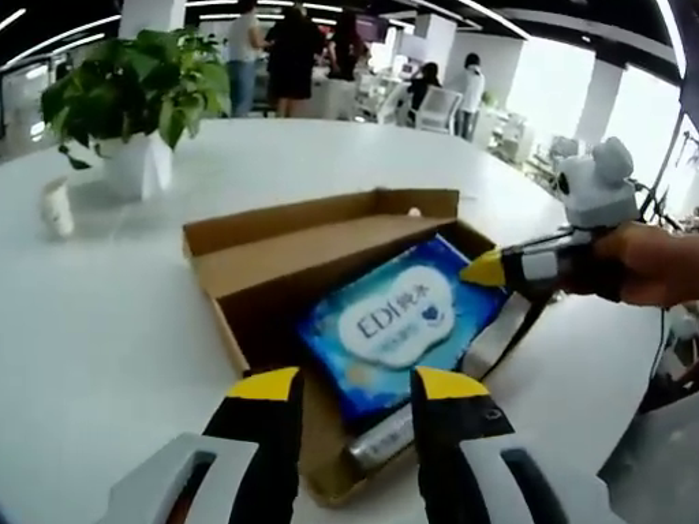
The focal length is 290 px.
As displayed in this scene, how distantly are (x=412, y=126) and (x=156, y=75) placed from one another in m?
3.047

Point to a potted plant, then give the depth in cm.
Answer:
[138, 96], 27.8 cm

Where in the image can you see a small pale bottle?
[56, 208]

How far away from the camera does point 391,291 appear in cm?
25.7

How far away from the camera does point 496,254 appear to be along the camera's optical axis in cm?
23.7

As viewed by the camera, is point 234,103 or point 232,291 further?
point 234,103

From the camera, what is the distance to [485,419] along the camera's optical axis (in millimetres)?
73

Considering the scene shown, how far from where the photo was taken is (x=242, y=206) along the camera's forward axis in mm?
440

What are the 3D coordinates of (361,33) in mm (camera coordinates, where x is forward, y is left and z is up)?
(2500, -107, 2551)

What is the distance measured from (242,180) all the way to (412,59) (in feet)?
12.950

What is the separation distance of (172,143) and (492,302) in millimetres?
423

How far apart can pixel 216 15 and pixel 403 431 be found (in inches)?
284.87

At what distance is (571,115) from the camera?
3.454 m

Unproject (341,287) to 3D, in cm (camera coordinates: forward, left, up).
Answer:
(26.1, 0.7, -2.3)

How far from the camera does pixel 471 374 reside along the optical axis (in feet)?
0.718

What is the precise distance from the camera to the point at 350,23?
2.083 meters

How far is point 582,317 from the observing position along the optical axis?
0.351 metres

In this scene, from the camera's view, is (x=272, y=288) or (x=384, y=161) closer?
(x=272, y=288)

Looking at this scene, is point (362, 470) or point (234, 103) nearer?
point (362, 470)

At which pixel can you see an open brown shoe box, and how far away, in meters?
(270, 259), 0.259 meters
